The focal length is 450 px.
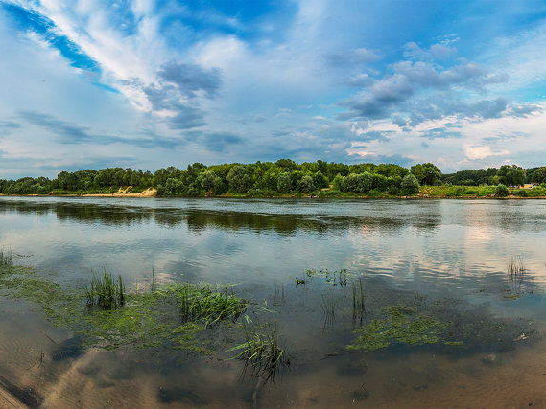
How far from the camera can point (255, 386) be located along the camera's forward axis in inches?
315

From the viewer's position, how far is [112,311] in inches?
514

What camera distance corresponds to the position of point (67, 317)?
12.8 meters

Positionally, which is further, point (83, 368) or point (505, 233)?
point (505, 233)

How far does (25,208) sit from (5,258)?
2532 inches

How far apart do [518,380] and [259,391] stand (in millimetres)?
4567

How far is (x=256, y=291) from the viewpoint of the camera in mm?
14894

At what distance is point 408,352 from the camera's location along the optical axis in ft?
29.3

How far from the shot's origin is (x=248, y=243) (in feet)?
90.0

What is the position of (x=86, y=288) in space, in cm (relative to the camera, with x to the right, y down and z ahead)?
(-581, 276, 1605)

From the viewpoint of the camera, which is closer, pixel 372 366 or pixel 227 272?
pixel 372 366

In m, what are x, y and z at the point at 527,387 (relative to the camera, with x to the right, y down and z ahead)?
(4.39, 3.17, 6.99)

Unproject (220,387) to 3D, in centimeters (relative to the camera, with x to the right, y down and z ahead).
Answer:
(-82, 320, 811)

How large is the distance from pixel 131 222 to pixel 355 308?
122 feet

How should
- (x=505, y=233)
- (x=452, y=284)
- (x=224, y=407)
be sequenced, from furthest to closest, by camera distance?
(x=505, y=233), (x=452, y=284), (x=224, y=407)

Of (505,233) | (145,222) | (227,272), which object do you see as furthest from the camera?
(145,222)

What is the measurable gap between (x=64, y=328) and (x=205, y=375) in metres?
4.92

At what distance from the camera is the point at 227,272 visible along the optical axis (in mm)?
18642

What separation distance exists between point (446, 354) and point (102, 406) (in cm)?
628

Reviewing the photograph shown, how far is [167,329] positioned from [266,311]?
260cm

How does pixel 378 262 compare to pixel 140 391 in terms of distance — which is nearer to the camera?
pixel 140 391

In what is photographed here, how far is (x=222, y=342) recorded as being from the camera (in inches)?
400

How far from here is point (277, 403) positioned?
737 centimetres
